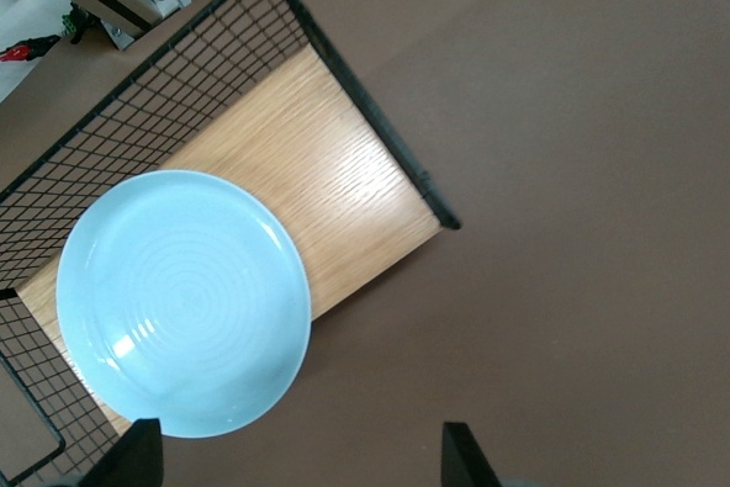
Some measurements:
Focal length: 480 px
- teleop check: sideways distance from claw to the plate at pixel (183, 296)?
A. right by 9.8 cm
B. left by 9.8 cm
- B
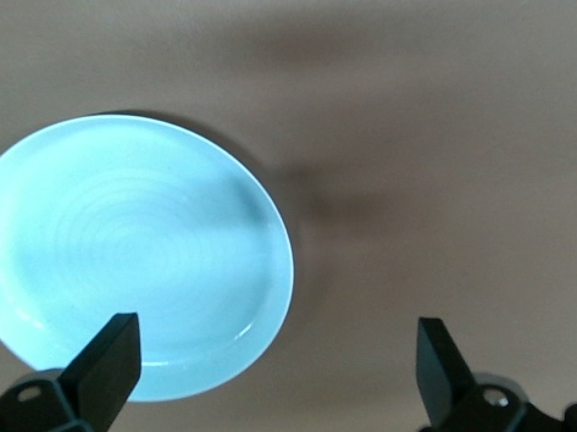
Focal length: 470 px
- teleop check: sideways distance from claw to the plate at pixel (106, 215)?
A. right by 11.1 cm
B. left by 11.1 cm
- B
